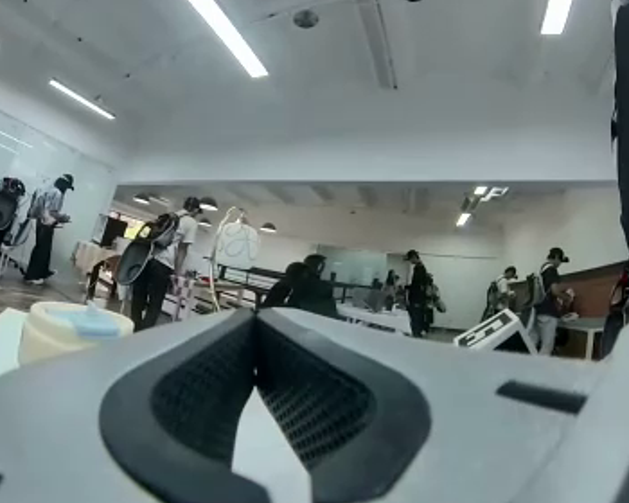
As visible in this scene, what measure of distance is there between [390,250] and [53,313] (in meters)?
5.191

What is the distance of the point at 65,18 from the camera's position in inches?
68.08

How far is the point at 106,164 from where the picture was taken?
4074 millimetres

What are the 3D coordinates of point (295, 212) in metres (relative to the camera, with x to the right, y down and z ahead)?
(-0.378, -0.789, 5.594)

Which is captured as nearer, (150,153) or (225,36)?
(225,36)

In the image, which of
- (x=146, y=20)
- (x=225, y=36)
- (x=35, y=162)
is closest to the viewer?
(x=225, y=36)

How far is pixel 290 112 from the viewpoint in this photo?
3392mm

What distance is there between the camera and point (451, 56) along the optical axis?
2403 millimetres

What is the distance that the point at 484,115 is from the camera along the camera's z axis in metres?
2.610

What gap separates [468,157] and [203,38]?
11.245 ft

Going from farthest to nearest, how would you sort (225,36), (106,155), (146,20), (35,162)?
(106,155) → (35,162) → (146,20) → (225,36)

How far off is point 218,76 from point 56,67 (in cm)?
307.5

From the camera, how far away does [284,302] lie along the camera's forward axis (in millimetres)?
2257

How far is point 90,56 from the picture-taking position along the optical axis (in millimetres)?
2509

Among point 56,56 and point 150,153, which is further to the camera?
point 150,153

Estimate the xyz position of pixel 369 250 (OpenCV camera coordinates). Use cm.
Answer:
(102.3, -0.1, 520.2)

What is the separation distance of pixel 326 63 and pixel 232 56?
49.27 inches

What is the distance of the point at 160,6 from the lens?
189.3 centimetres

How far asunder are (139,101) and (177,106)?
79.2 cm

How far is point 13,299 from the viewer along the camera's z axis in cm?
186.4

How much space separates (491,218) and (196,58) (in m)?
6.063

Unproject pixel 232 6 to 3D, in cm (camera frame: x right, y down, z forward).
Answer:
(-76.2, -257.5, 200.2)

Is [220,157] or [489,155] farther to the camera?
[220,157]
